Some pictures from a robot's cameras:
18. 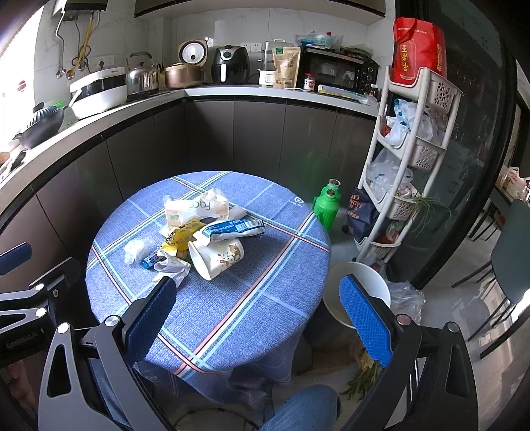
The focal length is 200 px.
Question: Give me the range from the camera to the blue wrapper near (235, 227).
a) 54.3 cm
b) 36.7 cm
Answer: b

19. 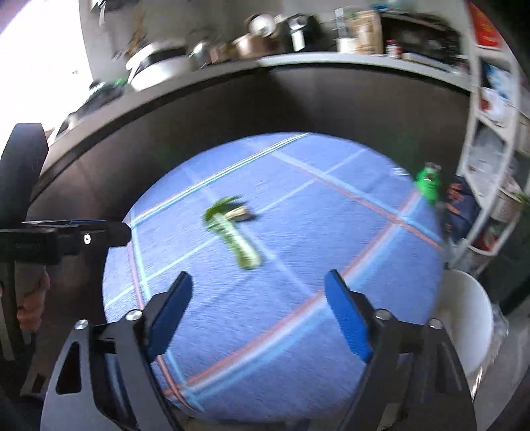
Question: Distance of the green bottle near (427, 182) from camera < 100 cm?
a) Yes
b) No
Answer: a

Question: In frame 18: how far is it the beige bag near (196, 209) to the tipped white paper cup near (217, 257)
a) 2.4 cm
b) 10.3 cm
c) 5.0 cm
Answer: b

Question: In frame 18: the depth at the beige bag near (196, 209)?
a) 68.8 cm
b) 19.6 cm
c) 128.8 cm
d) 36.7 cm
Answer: d

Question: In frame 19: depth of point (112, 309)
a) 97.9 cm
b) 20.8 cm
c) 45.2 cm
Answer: b

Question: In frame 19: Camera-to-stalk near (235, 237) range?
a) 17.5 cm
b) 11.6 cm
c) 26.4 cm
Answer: c

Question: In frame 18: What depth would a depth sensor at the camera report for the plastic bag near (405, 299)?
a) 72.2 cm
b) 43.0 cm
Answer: a

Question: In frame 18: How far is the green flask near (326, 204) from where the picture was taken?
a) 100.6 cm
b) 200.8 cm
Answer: a

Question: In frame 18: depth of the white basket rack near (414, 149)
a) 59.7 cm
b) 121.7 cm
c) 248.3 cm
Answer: a

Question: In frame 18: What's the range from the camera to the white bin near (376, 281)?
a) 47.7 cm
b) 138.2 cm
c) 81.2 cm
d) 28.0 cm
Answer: a

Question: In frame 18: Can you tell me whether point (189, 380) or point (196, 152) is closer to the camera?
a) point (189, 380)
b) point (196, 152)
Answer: a

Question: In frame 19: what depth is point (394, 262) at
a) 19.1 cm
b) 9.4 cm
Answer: a

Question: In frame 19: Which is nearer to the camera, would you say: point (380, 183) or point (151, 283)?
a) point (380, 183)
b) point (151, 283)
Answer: b

